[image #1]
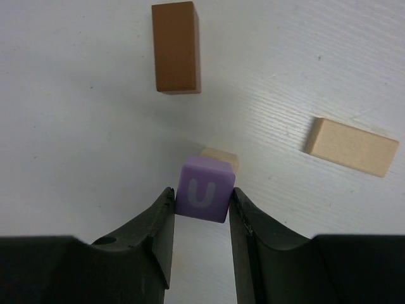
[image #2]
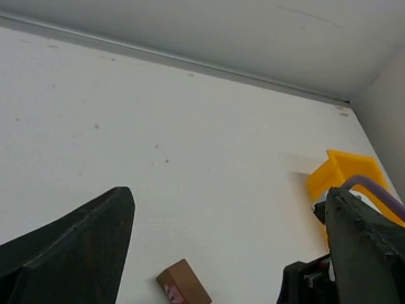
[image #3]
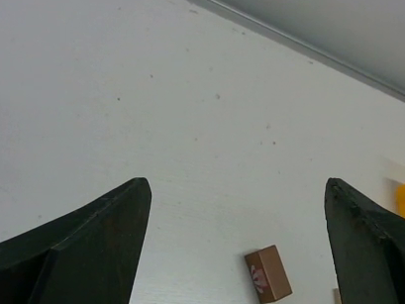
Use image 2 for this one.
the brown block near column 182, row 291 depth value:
46.3 centimeters
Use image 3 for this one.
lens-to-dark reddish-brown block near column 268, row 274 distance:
42.4 centimeters
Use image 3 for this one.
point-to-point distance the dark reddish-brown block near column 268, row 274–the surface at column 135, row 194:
32.4 centimeters
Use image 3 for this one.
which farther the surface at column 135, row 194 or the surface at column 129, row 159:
the surface at column 129, row 159
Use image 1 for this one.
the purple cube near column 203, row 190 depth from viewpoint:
13.7 centimeters
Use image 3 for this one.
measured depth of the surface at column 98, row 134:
43.5 centimeters
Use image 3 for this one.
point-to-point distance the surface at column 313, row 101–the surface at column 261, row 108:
10.8 centimeters
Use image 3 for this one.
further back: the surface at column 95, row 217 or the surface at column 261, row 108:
the surface at column 261, row 108
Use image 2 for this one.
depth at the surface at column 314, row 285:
33.7 centimeters
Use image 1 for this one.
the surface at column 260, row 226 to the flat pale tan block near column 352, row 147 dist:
13.4 centimeters
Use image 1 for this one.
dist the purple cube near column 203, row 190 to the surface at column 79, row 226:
16.0 centimeters
